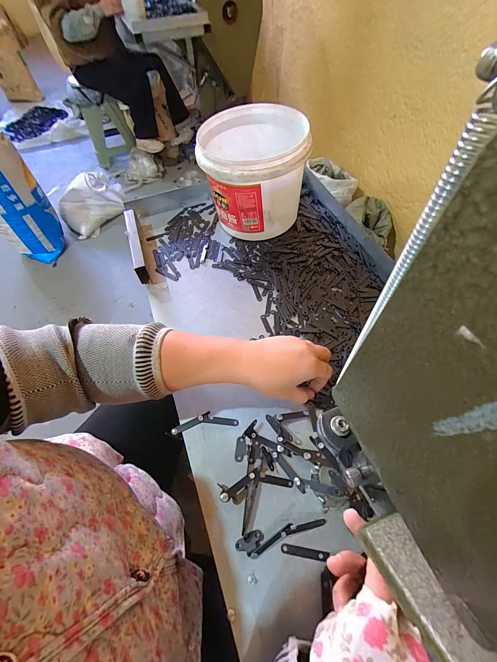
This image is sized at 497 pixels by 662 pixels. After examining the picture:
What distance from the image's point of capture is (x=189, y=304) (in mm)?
473

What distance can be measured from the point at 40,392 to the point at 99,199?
1.865 meters

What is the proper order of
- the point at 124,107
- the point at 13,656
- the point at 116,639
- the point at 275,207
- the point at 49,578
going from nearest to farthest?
the point at 13,656
the point at 49,578
the point at 116,639
the point at 275,207
the point at 124,107

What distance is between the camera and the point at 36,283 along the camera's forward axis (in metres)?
1.788

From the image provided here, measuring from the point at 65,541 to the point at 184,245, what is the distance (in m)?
0.472

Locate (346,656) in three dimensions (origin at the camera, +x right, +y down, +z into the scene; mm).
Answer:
(64, 213, 184)

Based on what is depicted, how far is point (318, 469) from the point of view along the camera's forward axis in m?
0.330

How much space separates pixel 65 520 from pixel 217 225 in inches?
20.43

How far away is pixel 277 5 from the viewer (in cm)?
160.6

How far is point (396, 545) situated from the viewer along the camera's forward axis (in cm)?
15.3

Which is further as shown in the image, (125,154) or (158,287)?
(125,154)

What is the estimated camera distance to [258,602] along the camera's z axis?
27.6 cm

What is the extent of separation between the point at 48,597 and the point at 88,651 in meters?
0.049

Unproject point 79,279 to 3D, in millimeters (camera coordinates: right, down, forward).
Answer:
(-1035, -315, 1729)

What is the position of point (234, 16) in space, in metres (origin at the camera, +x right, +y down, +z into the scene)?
(-0.073, -1.658, 1.484)

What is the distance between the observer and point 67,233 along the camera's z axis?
1.721m

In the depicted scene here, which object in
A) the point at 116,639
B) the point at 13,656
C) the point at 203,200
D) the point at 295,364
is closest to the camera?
the point at 13,656

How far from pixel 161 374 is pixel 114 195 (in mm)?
1913

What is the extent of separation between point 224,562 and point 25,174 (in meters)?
1.906

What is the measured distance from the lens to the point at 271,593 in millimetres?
279

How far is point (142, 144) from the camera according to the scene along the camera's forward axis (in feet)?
6.692

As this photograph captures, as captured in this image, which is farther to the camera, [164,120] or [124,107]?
[164,120]

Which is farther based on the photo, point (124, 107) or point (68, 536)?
point (124, 107)
